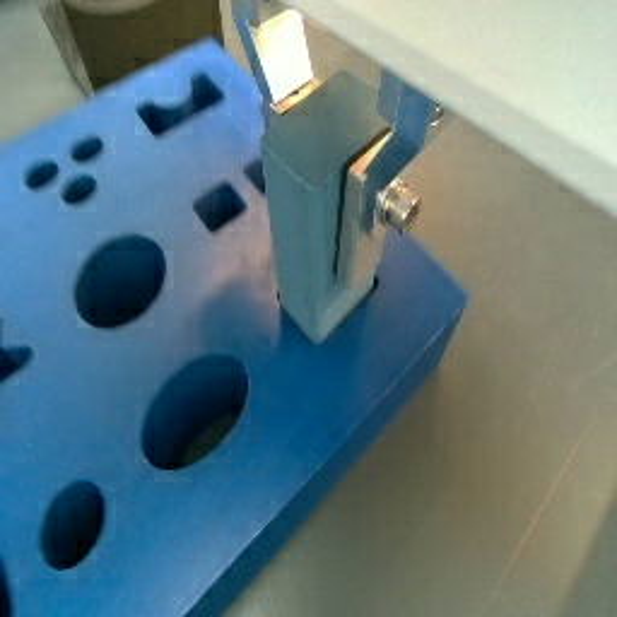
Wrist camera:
Q1. The spot at pixel 85,230 to the dark-blue board @ 49,230, how far (millimetres)? Digits only.
A1. 18

Q2. distance from camera to the dark-blue board @ 49,230 (millimetres)? Digits only.
A2. 189

Q3. Figure out the depth difference between the spot at pixel 478,218 and the closer spot at pixel 369,495
Answer in millimetres. Digits only.
A3. 79

Q4. Distance from camera: which is greater, the spot at pixel 316,459 or the spot at pixel 85,230?
A4. spot at pixel 85,230

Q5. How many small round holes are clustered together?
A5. There are three small round holes clustered together.

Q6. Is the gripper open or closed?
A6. Closed around a grey block.

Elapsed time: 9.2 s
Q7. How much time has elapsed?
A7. The elapsed time is 9.2 seconds.

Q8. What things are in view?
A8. A blue board with holes, a grey rectangular block, metal gripper fingers with a bolt, and a grey surface are in view.

